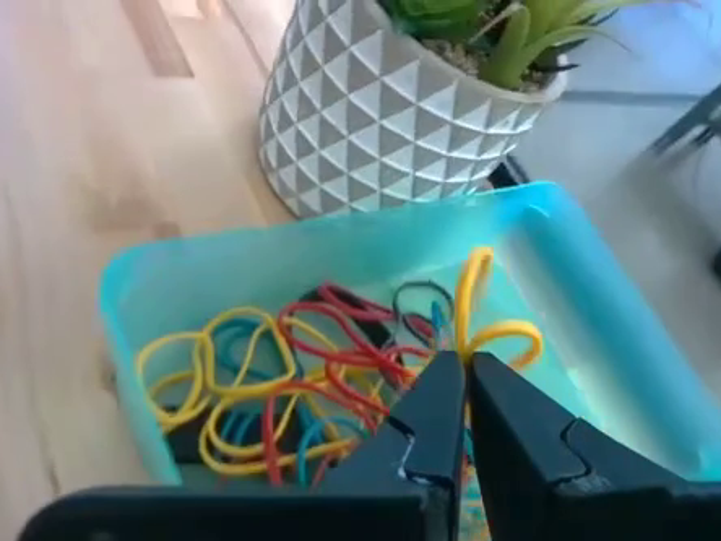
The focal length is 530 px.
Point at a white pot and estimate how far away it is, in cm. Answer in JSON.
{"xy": [390, 132], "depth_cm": 22.8}
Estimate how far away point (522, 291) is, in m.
0.35
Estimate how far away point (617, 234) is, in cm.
214.6
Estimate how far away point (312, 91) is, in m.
0.23
